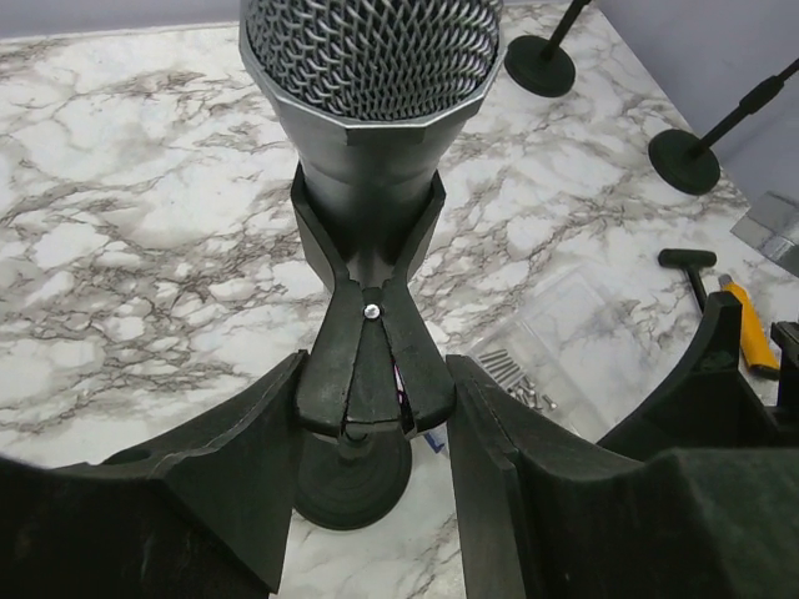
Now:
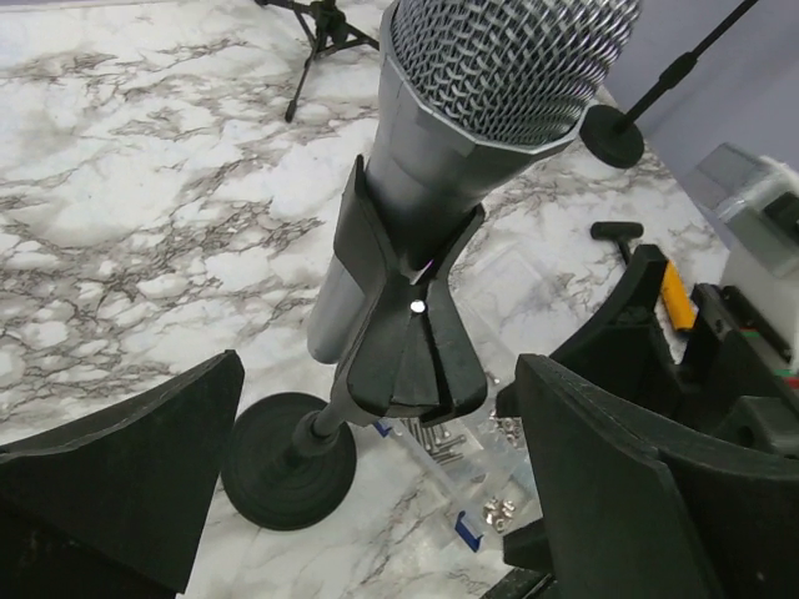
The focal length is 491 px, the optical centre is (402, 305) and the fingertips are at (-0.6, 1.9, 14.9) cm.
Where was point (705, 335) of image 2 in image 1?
[794, 375]
